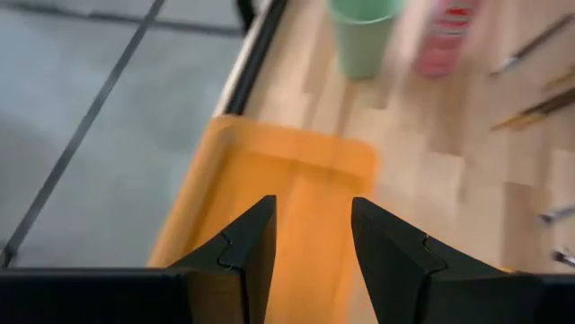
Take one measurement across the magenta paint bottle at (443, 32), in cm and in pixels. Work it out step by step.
Actual span ≈ 4.2 cm
Edge pixels: (428, 26), (463, 41)
Span in pixels = √((463 - 428)² + (41 - 26)²) = 38 px
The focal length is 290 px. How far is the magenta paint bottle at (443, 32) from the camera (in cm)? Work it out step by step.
Distance from the camera = focal length · actual span / span in pixels = 290 · 4.2 / 38 = 32.1 cm
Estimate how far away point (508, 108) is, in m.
0.338
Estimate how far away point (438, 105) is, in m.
0.355
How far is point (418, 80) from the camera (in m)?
0.373
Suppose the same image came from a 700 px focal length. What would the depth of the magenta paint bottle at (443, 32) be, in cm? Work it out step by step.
Distance from the camera = focal length · actual span / span in pixels = 700 · 4.2 / 38 = 77.4 cm
